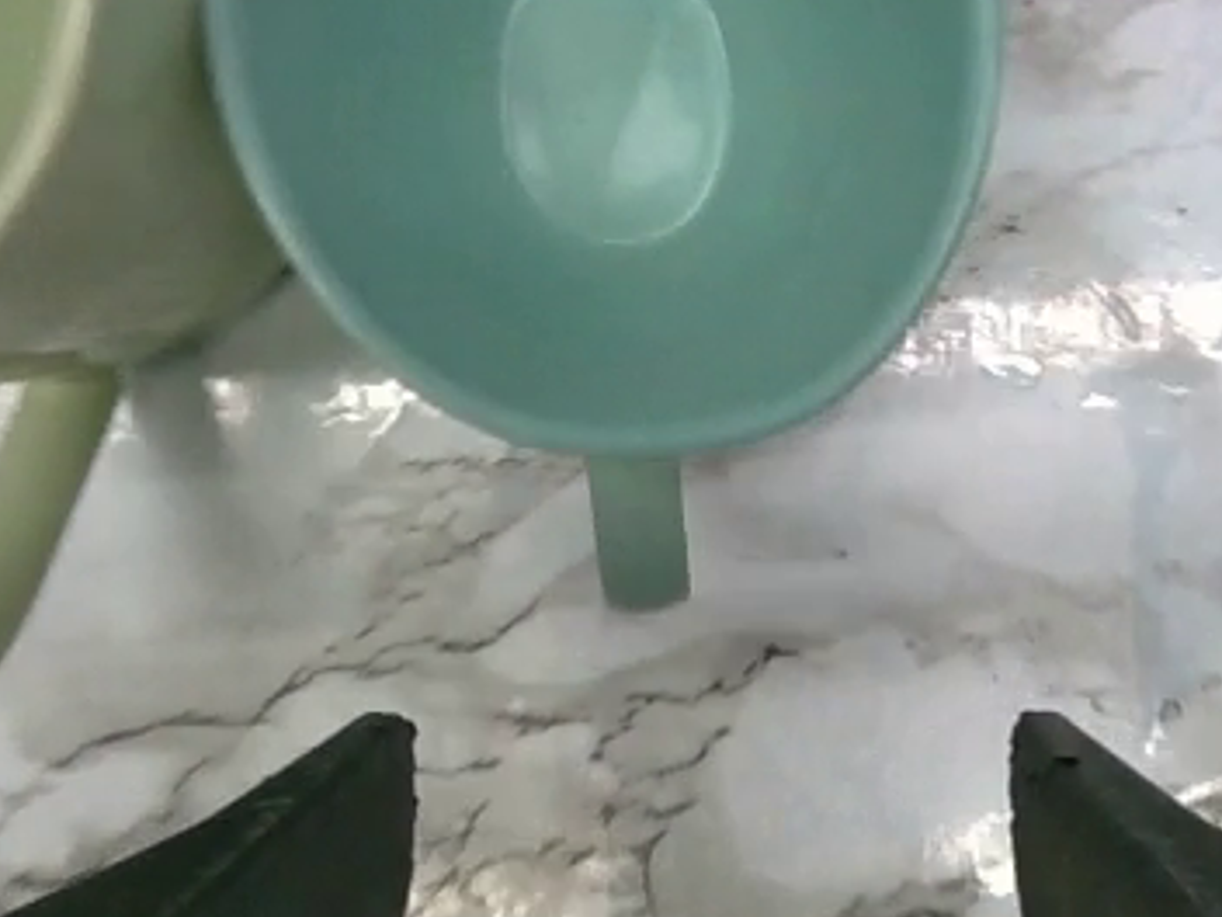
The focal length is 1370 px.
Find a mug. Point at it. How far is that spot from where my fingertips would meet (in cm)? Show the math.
Where the fingertips would meet: at (710, 747), depth ≈ 14.9 cm
Mug: at (605, 22), depth ≈ 19.9 cm
Ahead = object depth - fingertip depth = 19.9 - 14.9 = 5.0 cm
Right of the fingertips ≈ -1.7 cm
Down from the fingertips ≈ -9.9 cm
Total distance = √(ahead² + right² + down²) = √(5.0² + (-1.7)² + (-9.9)²) = 11.2 cm
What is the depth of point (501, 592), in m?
0.220
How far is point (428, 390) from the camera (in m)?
0.151
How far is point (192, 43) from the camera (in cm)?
14.3
